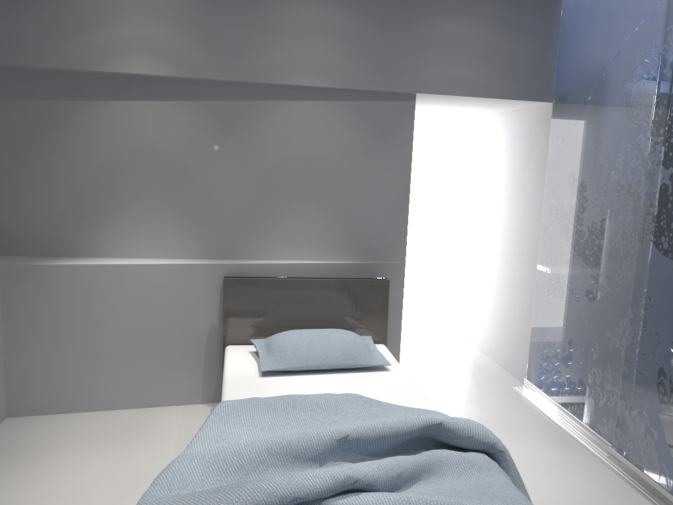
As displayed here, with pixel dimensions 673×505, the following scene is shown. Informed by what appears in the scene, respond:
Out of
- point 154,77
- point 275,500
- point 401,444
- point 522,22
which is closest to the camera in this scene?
point 275,500

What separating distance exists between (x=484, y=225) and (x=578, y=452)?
86.3 inches

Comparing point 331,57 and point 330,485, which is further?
point 331,57

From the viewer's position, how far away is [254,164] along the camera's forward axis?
3.65 metres

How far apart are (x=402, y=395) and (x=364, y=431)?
0.76 m

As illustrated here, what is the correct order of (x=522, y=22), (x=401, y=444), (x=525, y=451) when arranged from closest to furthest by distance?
(x=401, y=444) → (x=525, y=451) → (x=522, y=22)

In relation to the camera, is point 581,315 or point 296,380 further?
point 581,315

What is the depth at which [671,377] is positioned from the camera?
2749 millimetres

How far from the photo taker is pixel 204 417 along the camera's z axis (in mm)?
3486

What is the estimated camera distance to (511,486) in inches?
77.2

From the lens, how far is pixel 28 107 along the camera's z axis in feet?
11.1

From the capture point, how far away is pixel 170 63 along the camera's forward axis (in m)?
3.40

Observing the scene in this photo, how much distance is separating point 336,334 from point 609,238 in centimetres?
162

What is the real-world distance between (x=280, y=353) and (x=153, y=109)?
5.43 feet

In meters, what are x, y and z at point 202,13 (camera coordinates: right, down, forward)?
(-0.78, -1.39, 3.39)

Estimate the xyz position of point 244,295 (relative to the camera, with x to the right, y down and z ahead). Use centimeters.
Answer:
(-56, 26, 354)

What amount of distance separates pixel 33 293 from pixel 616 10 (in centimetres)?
363

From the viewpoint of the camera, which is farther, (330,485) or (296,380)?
(296,380)

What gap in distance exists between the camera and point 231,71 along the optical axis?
347cm

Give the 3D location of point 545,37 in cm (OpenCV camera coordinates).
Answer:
(137, -141, 382)

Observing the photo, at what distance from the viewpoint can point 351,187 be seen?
12.4 feet

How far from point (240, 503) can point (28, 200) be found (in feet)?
8.51

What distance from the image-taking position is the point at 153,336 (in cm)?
353
